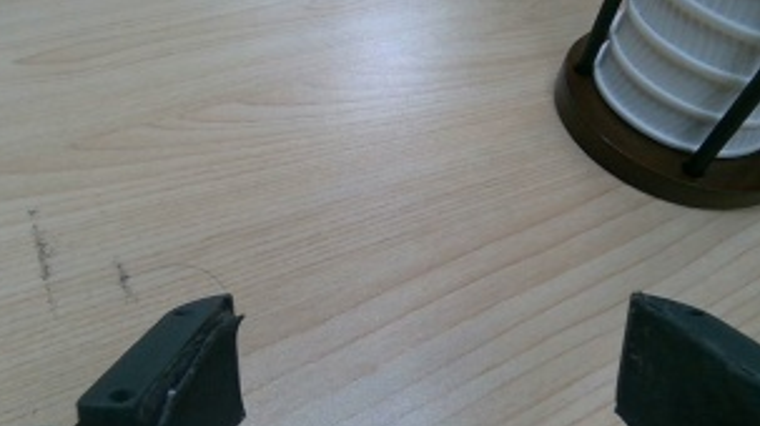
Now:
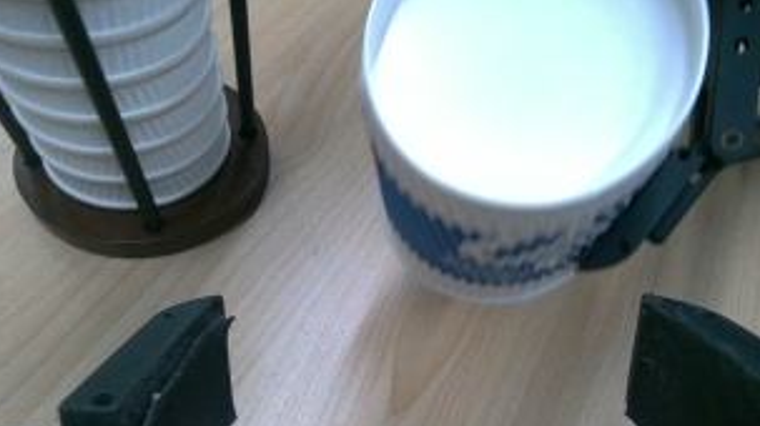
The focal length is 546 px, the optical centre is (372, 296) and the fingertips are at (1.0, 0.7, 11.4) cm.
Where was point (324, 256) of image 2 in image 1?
out of view
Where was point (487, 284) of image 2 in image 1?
out of view
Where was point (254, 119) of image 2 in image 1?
out of view
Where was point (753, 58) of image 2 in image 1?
out of view
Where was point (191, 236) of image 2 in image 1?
[717, 197]
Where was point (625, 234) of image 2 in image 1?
out of view
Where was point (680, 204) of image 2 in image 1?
out of view
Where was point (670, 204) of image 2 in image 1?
out of view
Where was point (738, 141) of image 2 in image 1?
out of view
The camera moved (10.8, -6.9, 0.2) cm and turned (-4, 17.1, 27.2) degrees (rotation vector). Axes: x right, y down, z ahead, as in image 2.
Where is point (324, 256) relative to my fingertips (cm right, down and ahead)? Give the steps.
Same point in image 1: out of view, so can't triangulate
Depth ≈ 23.4 cm
Right of the camera = (x - centre x) × depth / focal length = (324 - 372) × 23.4 / 546 = -2.1 cm
Down from the camera = (y - centre y) × depth / focal length = (256 - 296) × 23.4 / 546 = -1.7 cm
Offset = (right, down, depth) - fingertips = (-2.1, -1.7, 23.4) - (1.0, 0.7, 11.4) = (-3.1, -2.4, 12.0) cm
Is that point where the fingertips would close? no
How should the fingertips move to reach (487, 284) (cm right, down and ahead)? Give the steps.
Same point in image 1: out of view, so can't triangulate
Depth ≈ 15.4 cm
Right of the camera = (x - centre x) × depth / focal length = (487 - 372) × 15.4 / 546 = 3.2 cm
Down from the camera = (y - centre y) × depth / focal length = (284 - 296) × 15.4 / 546 = -0.3 cm
Offset = (right, down, depth) - fingertips = (3.2, -0.3, 15.4) - (1.0, 0.7, 11.4) = (2.2, -1.0, 4.0) cm
Is that point where the fingertips would close? no
